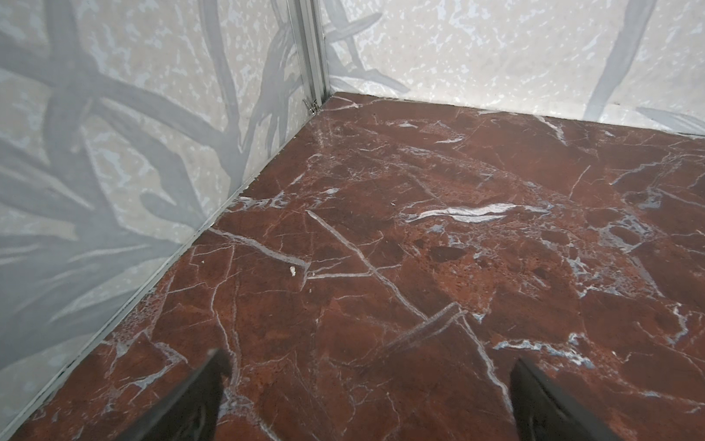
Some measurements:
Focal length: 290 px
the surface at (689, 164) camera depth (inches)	11
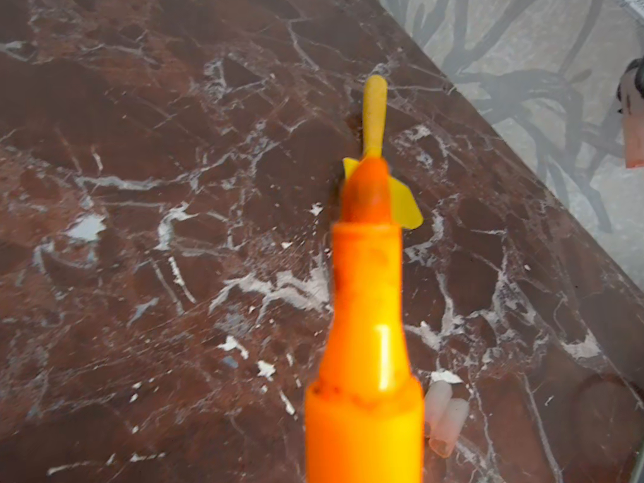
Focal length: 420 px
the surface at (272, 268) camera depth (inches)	12
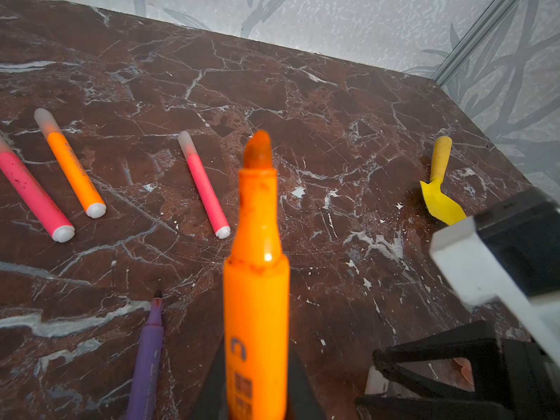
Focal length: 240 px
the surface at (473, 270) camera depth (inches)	4
